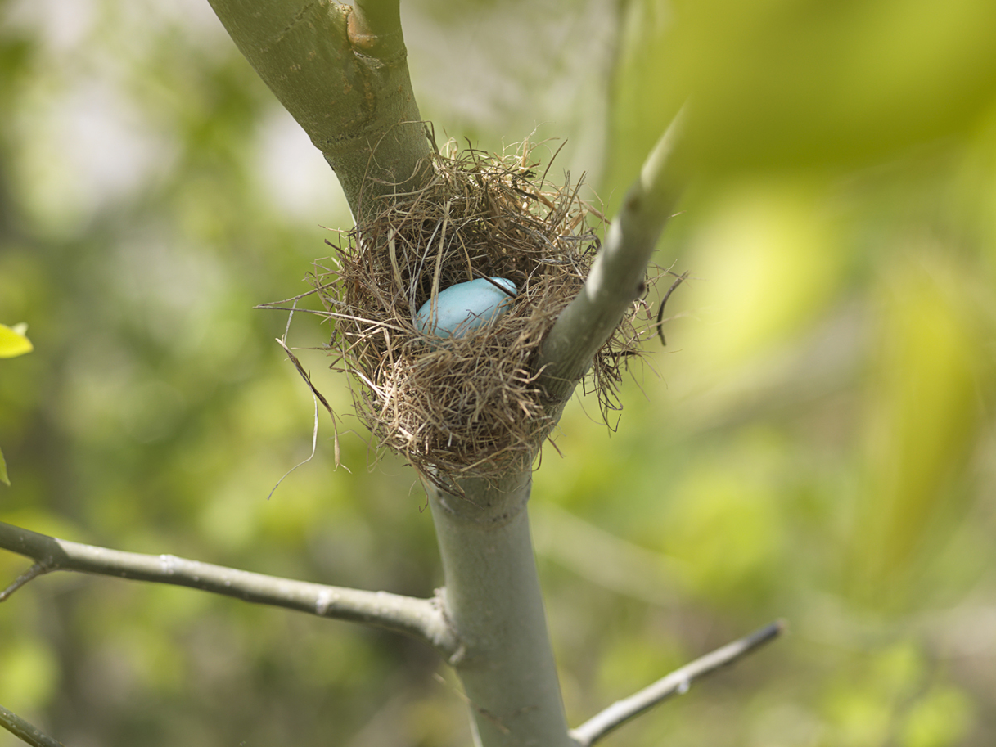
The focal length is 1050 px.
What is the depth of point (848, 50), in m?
0.072
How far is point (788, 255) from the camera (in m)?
0.085
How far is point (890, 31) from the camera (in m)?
0.073
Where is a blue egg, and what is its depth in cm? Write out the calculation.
Pixel: (465, 308)
Edge pixels: (415, 326), (516, 287)
Apparent size = sqrt((516 - 415)**2 + (326 - 287)**2) = 108 px
Real size ~ 2.8 cm
Depth = focal length * real size / apparent size = 1050 * 2.8 / 108 = 27.2 cm
